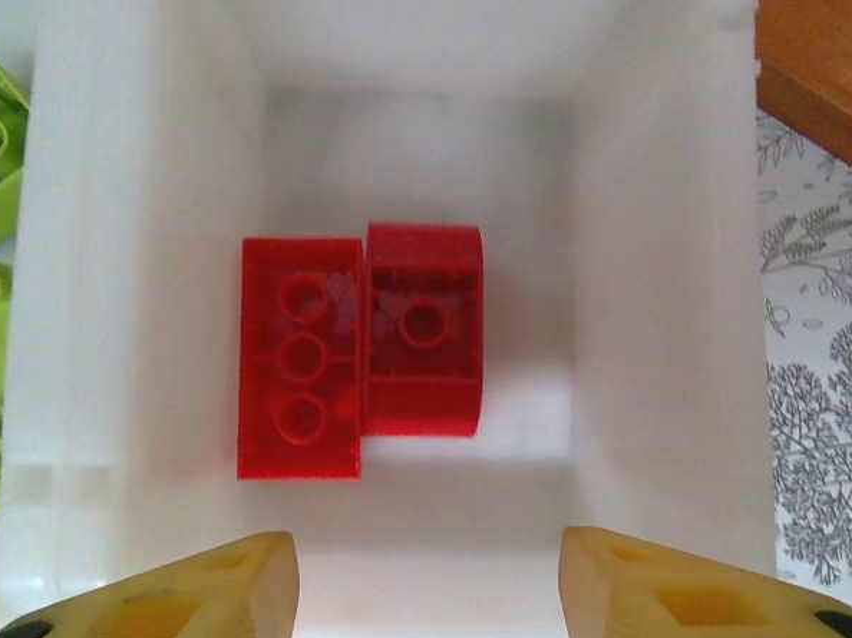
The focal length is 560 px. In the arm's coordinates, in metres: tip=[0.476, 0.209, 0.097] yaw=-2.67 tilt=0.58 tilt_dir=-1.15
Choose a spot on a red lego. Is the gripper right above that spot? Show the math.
Red lego: pixel (299, 426)
Where the gripper would land: (419, 499)
Offset right in the image ≈ -0.032 m
Offset up in the image ≈ 0.022 m
Image right, in the arm's axes = (cos(yaw), sin(yaw)) = (cos(-2.67), sin(-2.67)) = (-0.891, -0.454)
Image up, in the arm's axes = (-sin(yaw), cos(yaw)) = (0.454, -0.891)
Move = offset right × image right + offset up × image up = -0.032 × (-0.891, -0.454) + 0.022 × (0.454, -0.891) = (0.039, -0.005) m
Target = tip + move = (0.476, 0.209) + (0.039, -0.005) = (0.515, 0.204) m
Length of the move = √(0.039² + (-0.005)²) = 0.039 m
Lined up (within 0.02 m)? 0.039 ≥ 0.02, so no
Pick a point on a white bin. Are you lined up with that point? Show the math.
White bin: pixel (577, 128)
Where the gripper would land: (419, 499)
Offset right in the image ≈ 0.052 m
Offset up in the image ≈ 0.115 m
Image right, in the arm's axes = (cos(yaw), sin(yaw)) = (cos(-2.67), sin(-2.67)) = (-0.891, -0.454)
Image up, in the arm's axes = (-sin(yaw), cos(yaw)) = (0.454, -0.891)
Move = offset right × image right + offset up × image up = 0.052 × (-0.891, -0.454) + 0.115 × (0.454, -0.891) = (0.006, -0.126) m
Target = tip + move = (0.476, 0.209) + (0.006, -0.126) = (0.482, 0.083) m
Length of the move = √(0.006² + (-0.126)²) = 0.126 m
Lined up (within 0.02 m)? 0.126 ≥ 0.02, so no
